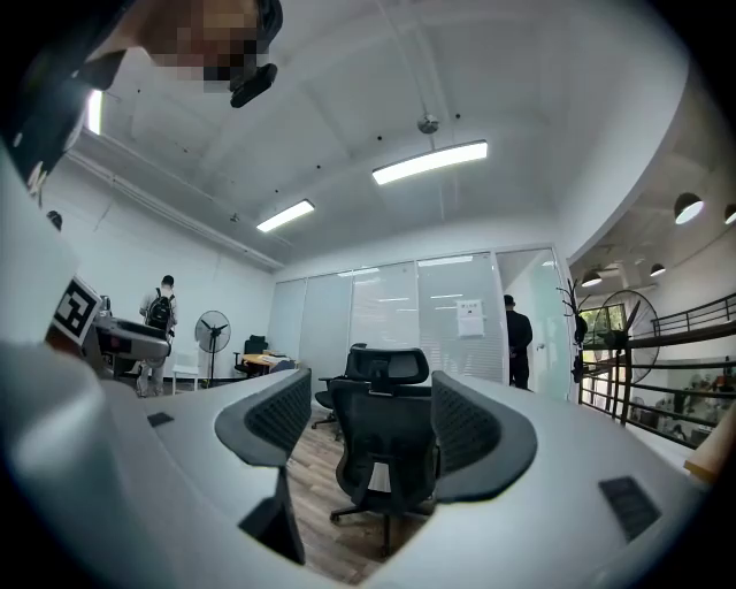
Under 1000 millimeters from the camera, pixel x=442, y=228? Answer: No.
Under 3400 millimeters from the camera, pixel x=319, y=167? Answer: Yes.
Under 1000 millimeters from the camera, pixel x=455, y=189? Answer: No.
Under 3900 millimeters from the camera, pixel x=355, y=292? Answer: Yes.
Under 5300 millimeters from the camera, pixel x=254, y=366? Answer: Yes.
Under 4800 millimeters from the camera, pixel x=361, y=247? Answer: Yes.
